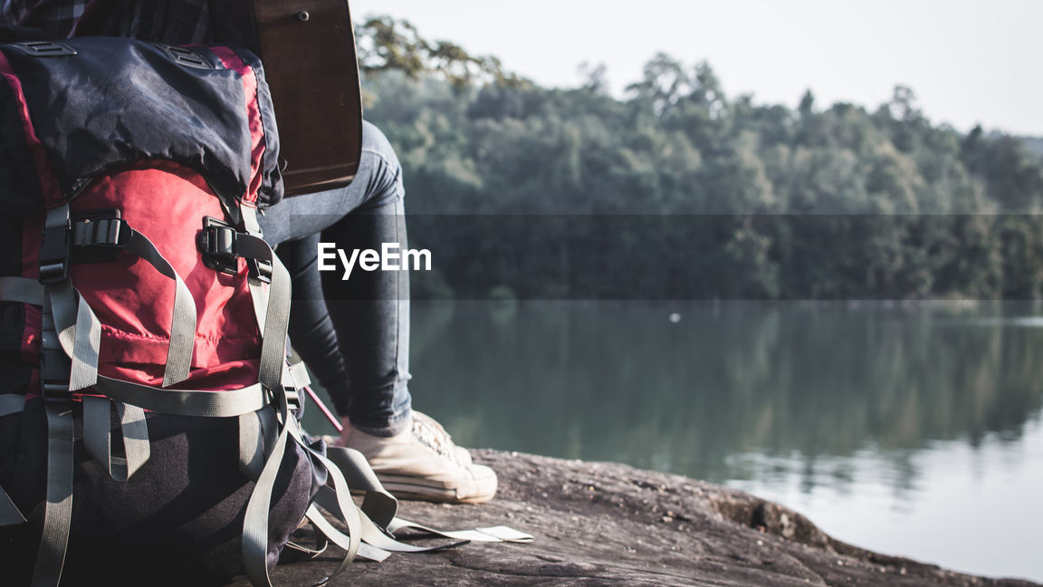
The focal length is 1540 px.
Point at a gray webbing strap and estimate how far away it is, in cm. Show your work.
Position in the image: (389, 505)
Endpoints: (327, 454), (526, 543)
Size in the image = sqrt((526 - 327)^2 + (543 - 454)^2) = 218 px
Actual size: about 25.2 cm
Distance from the camera = focal length * actual size / size in the image = 1540 * 25.2 / 218 = 178.0 cm
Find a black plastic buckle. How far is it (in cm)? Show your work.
Position in the image: (53, 255)
Endpoints: (50, 283), (58, 226)
Size in the image = sqrt((58 - 50)^2 + (283 - 226)^2) = 58 px
Actual size: about 5.4 cm
Distance from the camera = focal length * actual size / size in the image = 1540 * 5.4 / 58 = 143.4 cm
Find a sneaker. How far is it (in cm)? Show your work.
Position in the image: (423, 464)
Endpoints: (339, 432), (495, 490)
Size in the image = sqrt((495 - 339)^2 + (490 - 432)^2) = 166 px
Actual size: about 22.6 cm
Distance from the camera = focal length * actual size / size in the image = 1540 * 22.6 / 166 = 209.7 cm
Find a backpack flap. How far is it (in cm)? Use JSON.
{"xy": [104, 112], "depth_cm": 145.5}
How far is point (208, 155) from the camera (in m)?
1.497
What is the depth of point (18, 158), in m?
1.434
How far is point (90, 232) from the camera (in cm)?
144.2
